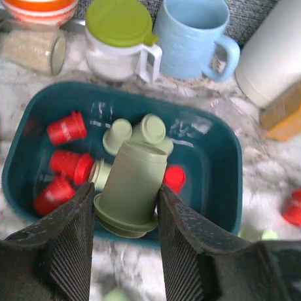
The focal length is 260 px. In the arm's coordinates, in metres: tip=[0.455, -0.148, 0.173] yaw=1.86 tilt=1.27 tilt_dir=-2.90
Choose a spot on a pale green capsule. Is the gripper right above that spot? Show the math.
Pale green capsule: pixel (131, 182)
Where the gripper would land: (120, 188)
Error right in the picture ≈ 0.004 m
Error up in the picture ≈ -0.001 m
Picture right, in the arm's axes = (cos(yaw), sin(yaw)) = (cos(1.86), sin(1.86)) = (-0.285, 0.958)
Picture up, in the arm's axes = (-sin(yaw), cos(yaw)) = (-0.958, -0.285)
Move = error right × picture right + error up × picture up = 0.004 × (-0.285, 0.958) + (-0.001) × (-0.958, -0.285) = (0.000, 0.004) m
Target = tip + move = (0.455, -0.148) + (0.000, 0.004) = (0.455, -0.144) m
Distance to move = √(0.000² + 0.004²) = 0.004 m
Lined up (within 0.02 m)? 0.004 < 0.02, so yes
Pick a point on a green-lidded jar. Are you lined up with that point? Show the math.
Green-lidded jar: pixel (118, 33)
Where the gripper would land: (120, 188)
Error right in the picture ≈ 0.006 m
Error up in the picture ≈ 0.215 m
Picture right, in the arm's axes = (cos(yaw), sin(yaw)) = (cos(1.86), sin(1.86)) = (-0.285, 0.958)
Picture up, in the arm's axes = (-sin(yaw), cos(yaw)) = (-0.958, -0.285)
Move = error right × picture right + error up × picture up = 0.006 × (-0.285, 0.958) + 0.215 × (-0.958, -0.285) = (-0.208, -0.056) m
Target = tip + move = (0.455, -0.148) + (-0.208, -0.056) = (0.247, -0.204) m
Distance to move = √((-0.208)² + (-0.056)²) = 0.215 m
Lined up (within 0.02 m)? 0.215 ≥ 0.02, so no
